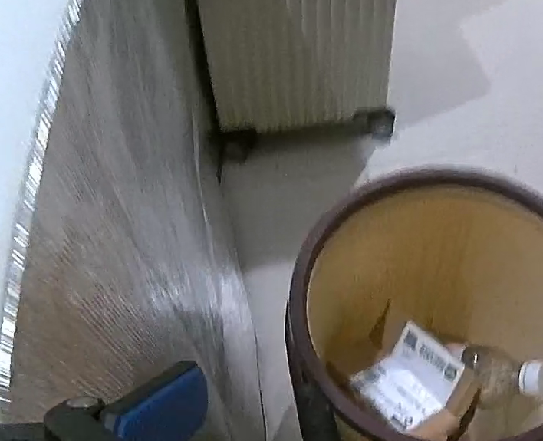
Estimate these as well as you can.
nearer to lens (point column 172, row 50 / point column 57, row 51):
Point column 57, row 51
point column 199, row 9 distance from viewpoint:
0.912 m
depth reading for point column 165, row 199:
0.425 m
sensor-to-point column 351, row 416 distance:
0.357 m
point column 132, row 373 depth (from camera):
0.251 m
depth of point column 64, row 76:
0.216 m
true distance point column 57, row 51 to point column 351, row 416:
0.278 m
